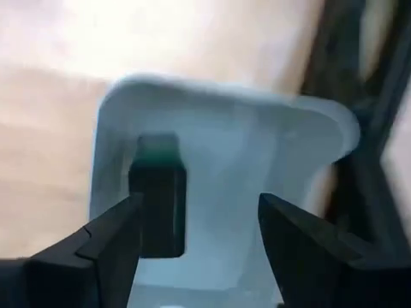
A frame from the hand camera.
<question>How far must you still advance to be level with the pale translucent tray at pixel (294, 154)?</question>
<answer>4.3 in.</answer>
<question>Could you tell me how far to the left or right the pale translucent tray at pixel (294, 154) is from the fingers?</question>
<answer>Something like 3.3 in right.</answer>
